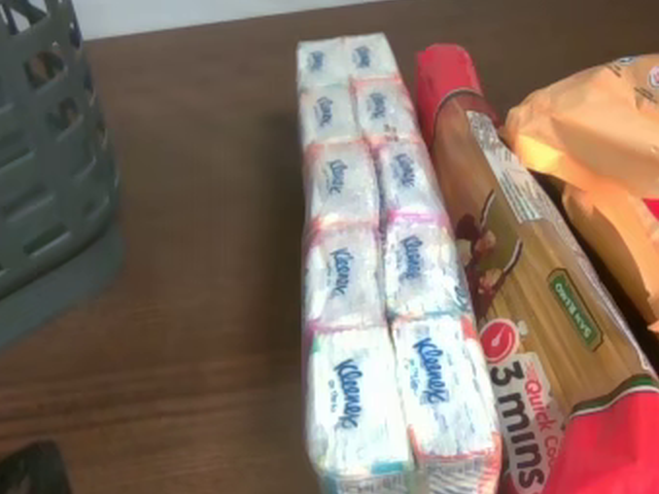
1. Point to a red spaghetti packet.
554,403
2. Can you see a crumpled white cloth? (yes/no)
no
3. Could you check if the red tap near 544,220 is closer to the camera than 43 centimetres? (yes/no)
no red tap in view
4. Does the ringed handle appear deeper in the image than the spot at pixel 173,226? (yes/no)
not visible
